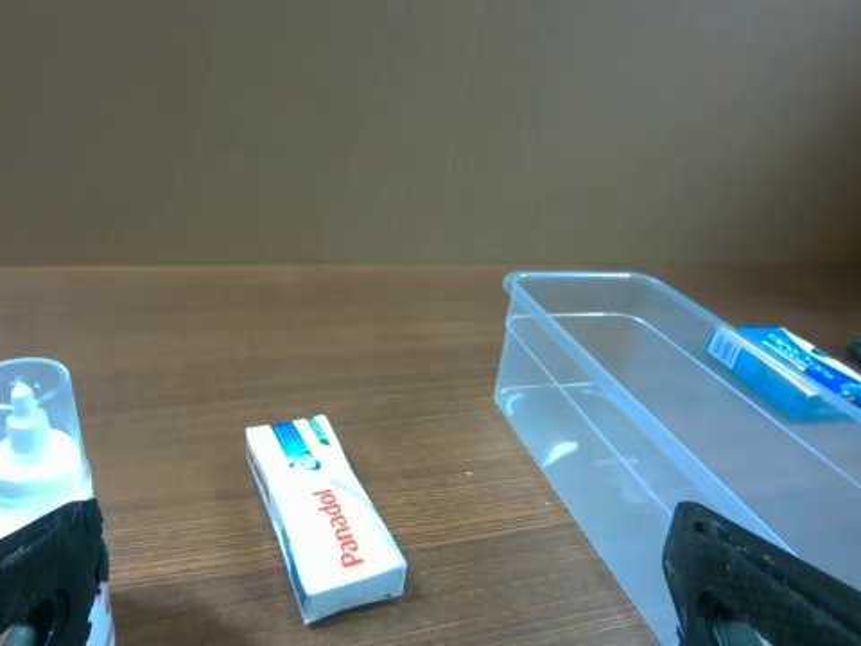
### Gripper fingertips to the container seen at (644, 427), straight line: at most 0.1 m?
No.

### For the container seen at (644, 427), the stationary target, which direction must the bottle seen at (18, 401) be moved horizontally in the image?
right

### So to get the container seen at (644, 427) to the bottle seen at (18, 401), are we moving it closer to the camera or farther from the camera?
closer

